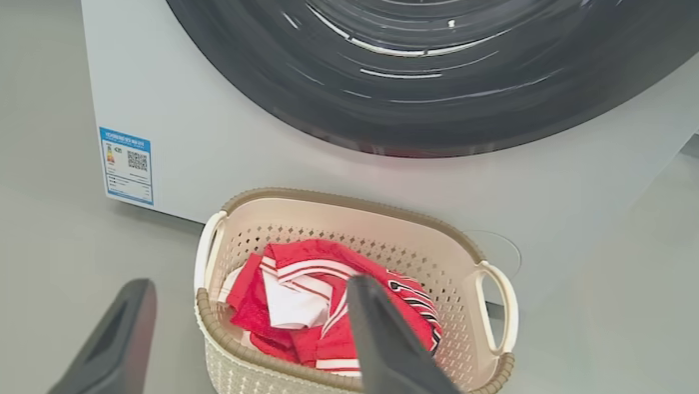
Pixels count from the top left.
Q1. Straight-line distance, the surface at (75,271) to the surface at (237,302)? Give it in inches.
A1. About 7.4 in.

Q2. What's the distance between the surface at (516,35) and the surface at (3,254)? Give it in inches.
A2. About 21.2 in.

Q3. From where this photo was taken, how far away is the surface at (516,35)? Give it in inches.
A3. About 17.6 in.

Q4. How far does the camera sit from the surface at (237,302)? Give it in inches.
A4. About 18.9 in.

